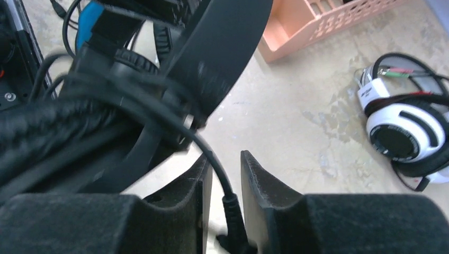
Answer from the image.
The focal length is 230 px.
Operator: To reach the peach desk organizer located at (304, 20), does the white-and-black headset need to go left or right, judging by the image?
Robot: Left
Operator: Toward the peach desk organizer located at (304, 20) in the image: is the white-and-black headset moved up or down?
Robot: Up
